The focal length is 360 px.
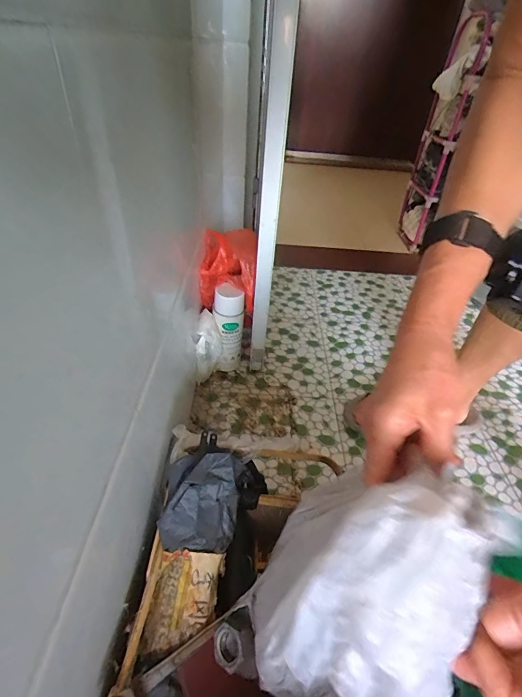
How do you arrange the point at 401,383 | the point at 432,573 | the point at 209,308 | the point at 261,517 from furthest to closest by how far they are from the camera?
the point at 209,308 → the point at 261,517 → the point at 401,383 → the point at 432,573

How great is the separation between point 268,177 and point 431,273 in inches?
15.08

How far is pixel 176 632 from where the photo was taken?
1.204 ft

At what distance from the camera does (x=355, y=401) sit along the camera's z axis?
789 millimetres

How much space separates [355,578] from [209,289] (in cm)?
62.7

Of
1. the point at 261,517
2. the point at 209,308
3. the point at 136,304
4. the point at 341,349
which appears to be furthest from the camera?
the point at 341,349

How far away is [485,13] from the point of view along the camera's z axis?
3.607ft

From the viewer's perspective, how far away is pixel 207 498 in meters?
0.427

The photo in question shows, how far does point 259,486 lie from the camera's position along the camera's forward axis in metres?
0.463

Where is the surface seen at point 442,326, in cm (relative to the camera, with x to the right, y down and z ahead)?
(13.4, -1.6, 26.8)

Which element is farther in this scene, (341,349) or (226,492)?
(341,349)

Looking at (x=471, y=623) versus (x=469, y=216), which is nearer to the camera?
(x=471, y=623)

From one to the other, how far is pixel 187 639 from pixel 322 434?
0.424 metres

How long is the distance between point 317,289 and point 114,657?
1.034 meters

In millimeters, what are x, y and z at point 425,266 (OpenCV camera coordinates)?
(132, -66, 293)

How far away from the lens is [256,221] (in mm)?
1314

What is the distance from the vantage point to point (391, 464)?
0.257 metres

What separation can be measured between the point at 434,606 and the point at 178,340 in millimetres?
669

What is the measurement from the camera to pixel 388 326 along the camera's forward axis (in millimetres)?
1044

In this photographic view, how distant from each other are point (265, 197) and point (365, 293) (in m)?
0.692

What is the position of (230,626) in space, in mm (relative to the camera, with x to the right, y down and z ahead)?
(-29, 263, 344)

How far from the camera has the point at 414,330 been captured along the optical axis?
0.892ft
